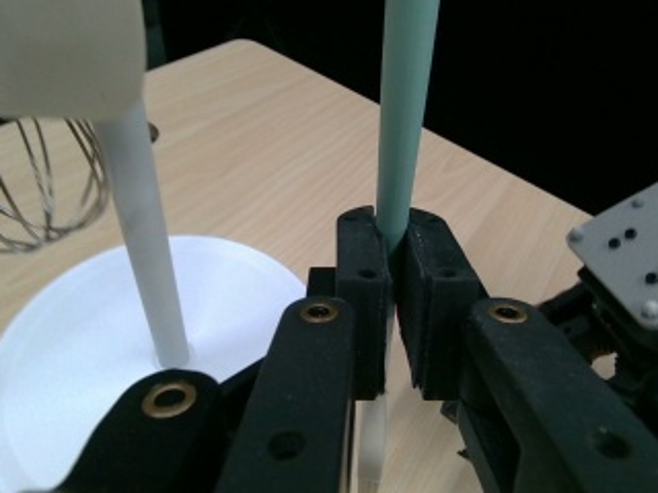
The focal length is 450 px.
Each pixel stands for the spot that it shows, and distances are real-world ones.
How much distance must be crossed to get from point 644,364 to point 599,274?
51 mm

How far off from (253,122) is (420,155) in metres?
0.19

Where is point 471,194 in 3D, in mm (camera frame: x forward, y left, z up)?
(464, -152, 56)

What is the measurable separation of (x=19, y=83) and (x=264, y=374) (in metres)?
0.12

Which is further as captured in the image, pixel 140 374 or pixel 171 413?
pixel 140 374

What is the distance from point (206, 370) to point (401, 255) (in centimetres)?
22.4

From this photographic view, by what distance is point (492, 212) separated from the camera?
1.478ft

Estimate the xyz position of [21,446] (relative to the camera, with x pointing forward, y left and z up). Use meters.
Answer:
(0.249, 0.165, -0.108)

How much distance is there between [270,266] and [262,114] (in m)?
0.23

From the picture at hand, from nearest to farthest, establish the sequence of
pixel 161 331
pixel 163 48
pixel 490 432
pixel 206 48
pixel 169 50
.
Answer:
pixel 490 432 → pixel 161 331 → pixel 206 48 → pixel 169 50 → pixel 163 48

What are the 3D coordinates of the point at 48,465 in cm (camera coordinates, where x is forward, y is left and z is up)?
(24.5, 14.9, -11.7)

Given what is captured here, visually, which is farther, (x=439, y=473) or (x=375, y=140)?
(x=375, y=140)

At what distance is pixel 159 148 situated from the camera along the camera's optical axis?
44.2 cm

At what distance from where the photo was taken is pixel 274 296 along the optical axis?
0.33 meters

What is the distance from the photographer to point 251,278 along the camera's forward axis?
34.2 centimetres

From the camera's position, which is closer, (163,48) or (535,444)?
(535,444)

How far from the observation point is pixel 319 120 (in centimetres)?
51.4

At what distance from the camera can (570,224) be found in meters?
0.45

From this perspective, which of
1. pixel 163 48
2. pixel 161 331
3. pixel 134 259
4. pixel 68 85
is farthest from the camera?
pixel 163 48

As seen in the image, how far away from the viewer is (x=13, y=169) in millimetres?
396

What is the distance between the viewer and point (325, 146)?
0.48 meters

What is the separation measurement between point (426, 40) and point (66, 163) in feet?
1.39

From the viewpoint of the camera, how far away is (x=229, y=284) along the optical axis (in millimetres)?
335
